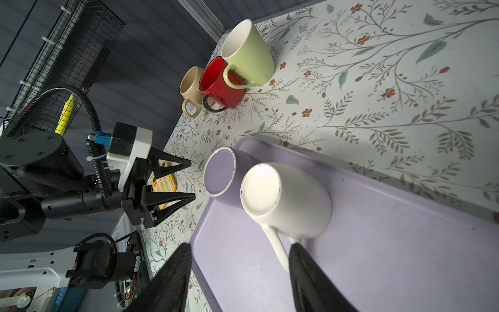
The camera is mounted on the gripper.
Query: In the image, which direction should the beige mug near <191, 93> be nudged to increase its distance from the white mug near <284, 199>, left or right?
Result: left
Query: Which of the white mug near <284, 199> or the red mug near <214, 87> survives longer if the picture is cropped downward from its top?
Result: the white mug
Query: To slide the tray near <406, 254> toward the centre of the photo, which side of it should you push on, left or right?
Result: right
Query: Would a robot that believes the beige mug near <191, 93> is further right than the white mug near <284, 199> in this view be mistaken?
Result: yes
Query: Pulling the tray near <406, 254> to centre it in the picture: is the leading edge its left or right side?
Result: left
